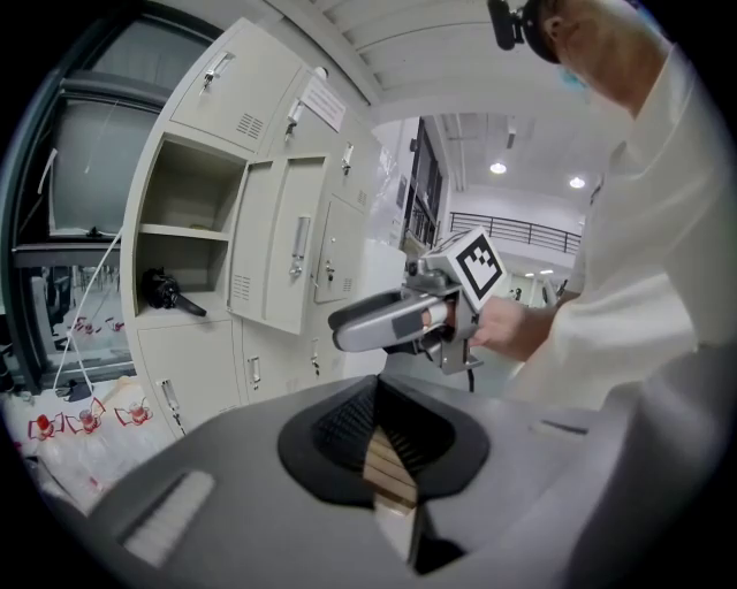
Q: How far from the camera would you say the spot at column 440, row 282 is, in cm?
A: 16.4 cm
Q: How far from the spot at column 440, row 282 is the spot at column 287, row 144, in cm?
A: 62.3 cm
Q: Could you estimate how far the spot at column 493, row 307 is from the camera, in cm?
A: 18.7 cm
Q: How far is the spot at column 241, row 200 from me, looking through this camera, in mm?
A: 370 mm
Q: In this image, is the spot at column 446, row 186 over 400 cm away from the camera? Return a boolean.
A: true
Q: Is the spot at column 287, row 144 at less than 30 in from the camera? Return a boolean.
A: true
